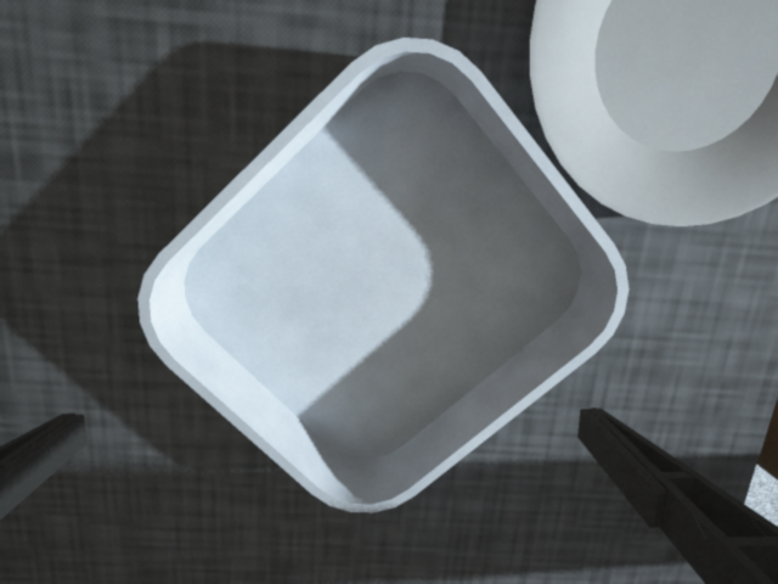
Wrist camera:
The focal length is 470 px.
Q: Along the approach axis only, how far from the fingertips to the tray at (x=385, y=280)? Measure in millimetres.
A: About 140 mm.
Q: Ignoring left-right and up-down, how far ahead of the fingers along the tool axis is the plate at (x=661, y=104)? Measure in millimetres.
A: About 138 mm.
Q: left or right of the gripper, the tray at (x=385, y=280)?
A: Right.
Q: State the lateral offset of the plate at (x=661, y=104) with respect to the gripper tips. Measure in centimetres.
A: 14.4 cm to the right.
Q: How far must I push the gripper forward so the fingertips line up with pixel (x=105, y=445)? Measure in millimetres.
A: About 145 mm.
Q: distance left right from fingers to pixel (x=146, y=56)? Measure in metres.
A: 0.095 m to the left.
